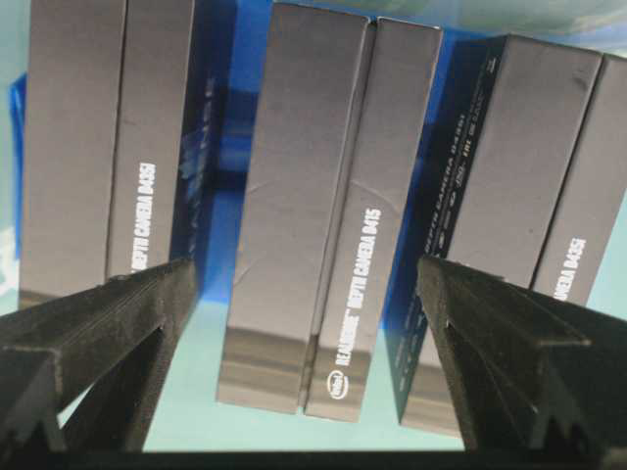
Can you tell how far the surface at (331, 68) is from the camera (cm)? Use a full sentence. The surface at (331, 68) lies at roughly 20.2 centimeters from the camera.
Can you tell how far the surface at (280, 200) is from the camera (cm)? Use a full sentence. The surface at (280, 200) lies at roughly 21.6 centimeters from the camera.
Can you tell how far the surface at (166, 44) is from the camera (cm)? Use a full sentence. The surface at (166, 44) lies at roughly 20.4 centimeters from the camera.
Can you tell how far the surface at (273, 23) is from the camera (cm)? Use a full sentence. The surface at (273, 23) lies at roughly 19.9 centimeters from the camera.
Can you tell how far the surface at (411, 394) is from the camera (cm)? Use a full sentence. The surface at (411, 394) lies at roughly 23.4 centimeters from the camera.
